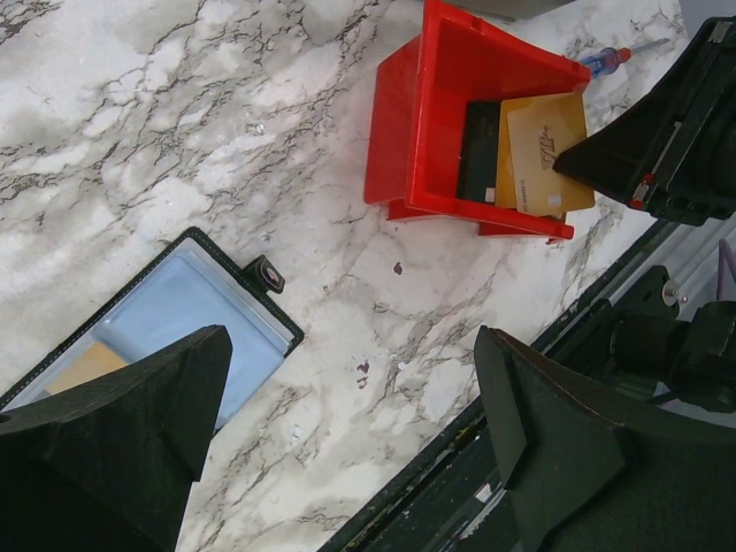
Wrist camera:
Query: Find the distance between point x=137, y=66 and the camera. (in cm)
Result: The camera is 25.6 cm from point x=137, y=66.
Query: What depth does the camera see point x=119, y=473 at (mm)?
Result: The camera is 85 mm from point x=119, y=473.
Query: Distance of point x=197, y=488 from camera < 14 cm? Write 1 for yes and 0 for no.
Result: 0
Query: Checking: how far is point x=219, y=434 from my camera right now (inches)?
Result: Maybe 11.5 in.
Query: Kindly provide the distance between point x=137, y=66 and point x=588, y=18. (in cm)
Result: Close to 40.0 cm.
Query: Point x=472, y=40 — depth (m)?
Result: Depth: 0.277 m.
